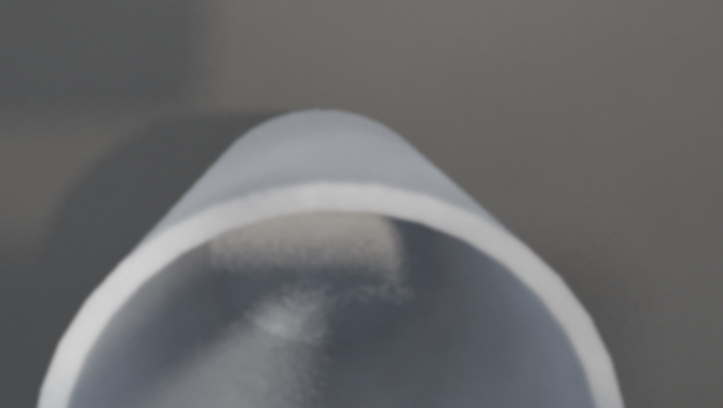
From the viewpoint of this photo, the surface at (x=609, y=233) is 21.9 cm away.
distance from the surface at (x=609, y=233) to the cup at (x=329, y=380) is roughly 6.2 cm
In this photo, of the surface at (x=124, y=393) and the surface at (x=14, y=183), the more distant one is the surface at (x=14, y=183).
